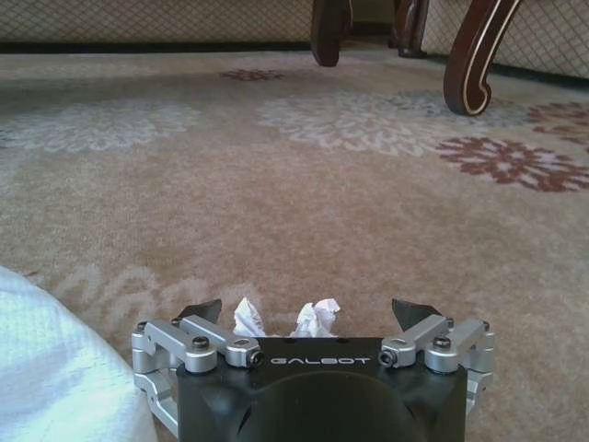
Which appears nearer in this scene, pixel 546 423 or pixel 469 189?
pixel 546 423

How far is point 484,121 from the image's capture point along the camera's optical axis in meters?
0.725

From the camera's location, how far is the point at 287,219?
1.217 feet

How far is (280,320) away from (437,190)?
28.9 cm

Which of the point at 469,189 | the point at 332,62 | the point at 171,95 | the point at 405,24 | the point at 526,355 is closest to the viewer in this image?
the point at 526,355

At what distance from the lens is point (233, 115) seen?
703mm

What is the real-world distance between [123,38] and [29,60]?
0.350 m

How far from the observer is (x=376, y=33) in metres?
2.600

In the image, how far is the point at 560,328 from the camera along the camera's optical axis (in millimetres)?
255

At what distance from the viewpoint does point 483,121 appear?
2.378ft

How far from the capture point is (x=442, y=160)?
52.7cm

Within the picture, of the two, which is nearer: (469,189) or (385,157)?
(469,189)

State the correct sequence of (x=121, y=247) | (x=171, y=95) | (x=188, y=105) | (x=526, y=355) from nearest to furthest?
(x=526, y=355) → (x=121, y=247) → (x=188, y=105) → (x=171, y=95)

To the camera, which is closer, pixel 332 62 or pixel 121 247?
pixel 121 247

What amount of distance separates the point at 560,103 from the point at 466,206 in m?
0.733

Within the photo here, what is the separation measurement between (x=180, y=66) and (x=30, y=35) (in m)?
0.622

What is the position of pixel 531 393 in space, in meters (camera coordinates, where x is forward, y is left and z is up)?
(0.210, -0.142, -0.100)

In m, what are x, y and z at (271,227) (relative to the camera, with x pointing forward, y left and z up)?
(0.358, 0.019, -0.004)

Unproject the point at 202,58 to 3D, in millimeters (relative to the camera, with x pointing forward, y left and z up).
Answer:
(1414, 347, 651)

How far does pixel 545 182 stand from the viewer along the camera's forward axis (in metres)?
0.472

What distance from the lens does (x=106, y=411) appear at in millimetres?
184

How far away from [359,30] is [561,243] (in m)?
2.624

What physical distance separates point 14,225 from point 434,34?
157.4 cm
